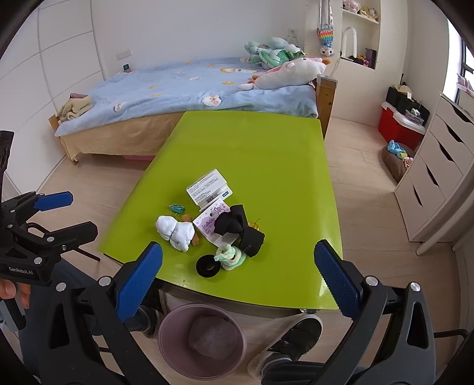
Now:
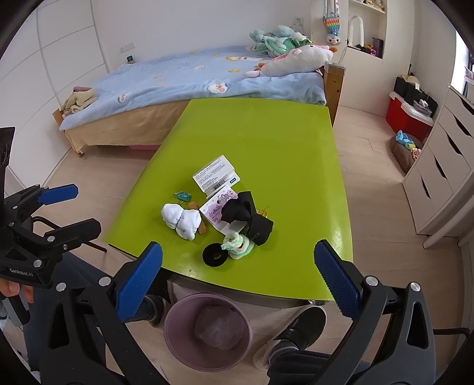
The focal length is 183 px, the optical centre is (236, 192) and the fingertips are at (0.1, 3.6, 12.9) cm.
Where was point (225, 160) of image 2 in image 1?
[218, 173]
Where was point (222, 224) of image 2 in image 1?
[215, 236]
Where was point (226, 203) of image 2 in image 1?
[218, 216]
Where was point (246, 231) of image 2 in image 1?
[238, 243]
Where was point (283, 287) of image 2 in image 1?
[276, 296]
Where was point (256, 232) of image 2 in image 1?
[248, 244]
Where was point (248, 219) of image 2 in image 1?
[240, 232]
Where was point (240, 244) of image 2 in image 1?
[232, 256]
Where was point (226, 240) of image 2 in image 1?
[219, 251]
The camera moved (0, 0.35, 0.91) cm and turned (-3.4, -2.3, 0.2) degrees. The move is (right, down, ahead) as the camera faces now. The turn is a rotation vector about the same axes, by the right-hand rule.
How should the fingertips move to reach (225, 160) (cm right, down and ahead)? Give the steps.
Match in image 1: (218, 173)
Lens distortion: small
Without the rotation = (218, 173) rotated by (3.4, 2.3, -0.2) degrees = (225, 162)
Shift in y = 162 - 160 = 2 px, too small to triangulate
Depth by eye: about 30.6 cm
Right of the camera: about -2.0 cm
Down from the camera: about -5.4 cm
Offset = (right, down, depth) - fingertips = (-2.0, -5.4, 30.6) - (0.1, 3.6, 12.9) = (-2.1, -9.0, 17.7) cm
Is that point where the fingertips would close? no
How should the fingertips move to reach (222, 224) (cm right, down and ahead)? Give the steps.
Match in image 1: (215, 236)
Lens distortion: small
Without the rotation = (215, 236) rotated by (3.4, 2.3, -0.2) degrees = (223, 225)
Shift in x = 223 - 222 = 1 px, too small to triangulate
Depth by eye: about 28.2 cm
Right of the camera = (x - centre x) * depth / focal length = (222 - 236) * 28.2 / 183 = -2.2 cm
Down from the camera = (y - centre y) * depth / focal length = (224 - 192) * 28.2 / 183 = 4.9 cm
Offset = (right, down, depth) - fingertips = (-2.2, 4.9, 28.2) - (0.1, 3.6, 12.9) = (-2.3, 1.3, 15.3) cm
Is that point where the fingertips would close? no
